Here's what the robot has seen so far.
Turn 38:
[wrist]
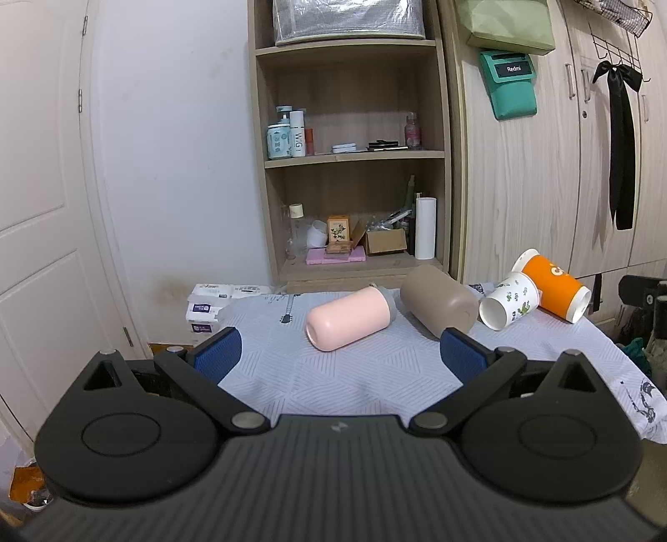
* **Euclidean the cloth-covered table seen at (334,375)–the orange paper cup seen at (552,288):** 37 centimeters
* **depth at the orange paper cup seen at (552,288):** 41 centimeters
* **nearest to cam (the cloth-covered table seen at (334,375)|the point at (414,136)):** the cloth-covered table seen at (334,375)
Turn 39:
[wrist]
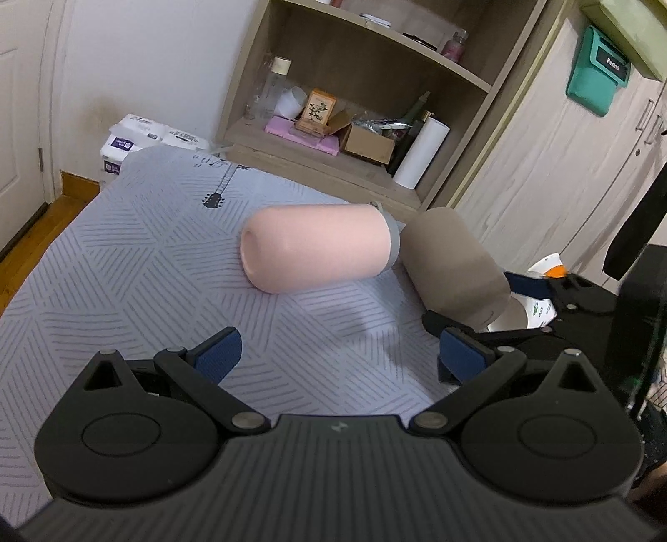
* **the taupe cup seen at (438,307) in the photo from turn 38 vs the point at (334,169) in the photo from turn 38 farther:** the point at (334,169) in the photo from turn 38
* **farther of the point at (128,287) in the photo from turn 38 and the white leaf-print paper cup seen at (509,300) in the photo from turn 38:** the point at (128,287) in the photo from turn 38
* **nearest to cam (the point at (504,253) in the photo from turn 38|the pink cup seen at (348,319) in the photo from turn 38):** the pink cup seen at (348,319) in the photo from turn 38
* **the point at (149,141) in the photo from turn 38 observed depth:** 105 centimeters
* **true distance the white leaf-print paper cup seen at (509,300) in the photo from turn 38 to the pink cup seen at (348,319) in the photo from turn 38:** 23 centimeters
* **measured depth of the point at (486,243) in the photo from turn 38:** 76 centimeters
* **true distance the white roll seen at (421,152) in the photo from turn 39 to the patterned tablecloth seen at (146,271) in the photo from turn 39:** 65 centimeters
